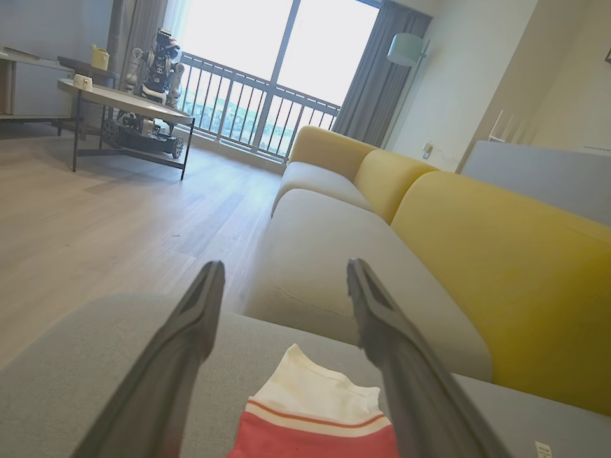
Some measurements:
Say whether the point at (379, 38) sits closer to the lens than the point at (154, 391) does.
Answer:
no
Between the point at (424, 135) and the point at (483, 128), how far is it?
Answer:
around 0.79 metres
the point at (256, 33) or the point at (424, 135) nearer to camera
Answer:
the point at (424, 135)
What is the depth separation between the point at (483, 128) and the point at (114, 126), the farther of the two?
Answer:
around 0.68 metres
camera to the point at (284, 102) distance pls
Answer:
around 3.89 metres
